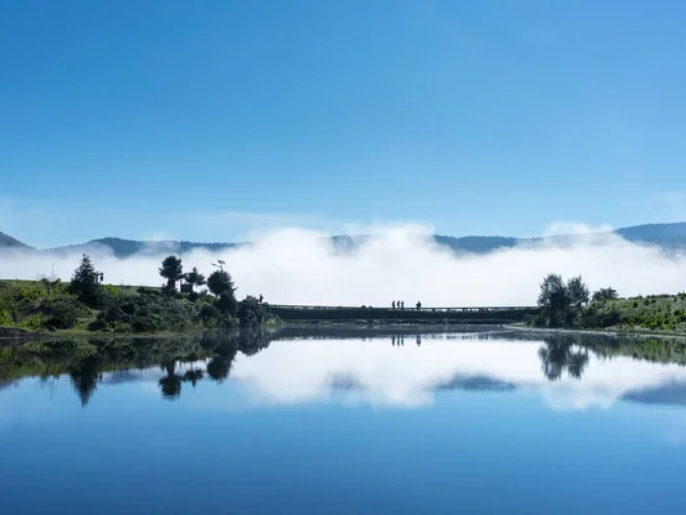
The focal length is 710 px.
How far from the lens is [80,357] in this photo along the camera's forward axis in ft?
198

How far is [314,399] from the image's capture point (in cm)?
3558

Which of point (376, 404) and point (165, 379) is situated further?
point (165, 379)

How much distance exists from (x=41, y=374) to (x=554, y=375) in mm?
34116

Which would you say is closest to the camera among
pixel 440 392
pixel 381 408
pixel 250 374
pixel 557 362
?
pixel 381 408

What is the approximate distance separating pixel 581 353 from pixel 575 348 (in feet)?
27.4

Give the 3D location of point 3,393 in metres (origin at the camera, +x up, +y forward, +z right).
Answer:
(-7.11, 37.15, -17.83)

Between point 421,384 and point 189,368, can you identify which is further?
point 189,368

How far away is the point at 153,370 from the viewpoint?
165ft

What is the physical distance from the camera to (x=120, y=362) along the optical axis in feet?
183

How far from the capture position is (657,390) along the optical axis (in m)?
38.5

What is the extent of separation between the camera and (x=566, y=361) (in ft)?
195

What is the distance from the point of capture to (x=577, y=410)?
107ft

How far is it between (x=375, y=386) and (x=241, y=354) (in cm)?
2937

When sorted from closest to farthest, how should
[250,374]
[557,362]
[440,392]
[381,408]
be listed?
1. [381,408]
2. [440,392]
3. [250,374]
4. [557,362]

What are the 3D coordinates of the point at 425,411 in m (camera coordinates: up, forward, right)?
(-6.90, 31.63, 3.70)

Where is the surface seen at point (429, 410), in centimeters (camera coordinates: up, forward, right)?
(-691, 3197, 392)

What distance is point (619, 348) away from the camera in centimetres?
7576

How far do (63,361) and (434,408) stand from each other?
35.6m

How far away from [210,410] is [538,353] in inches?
1747

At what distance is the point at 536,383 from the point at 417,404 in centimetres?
1242

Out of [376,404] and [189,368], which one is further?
[189,368]

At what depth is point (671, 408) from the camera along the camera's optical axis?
3219cm
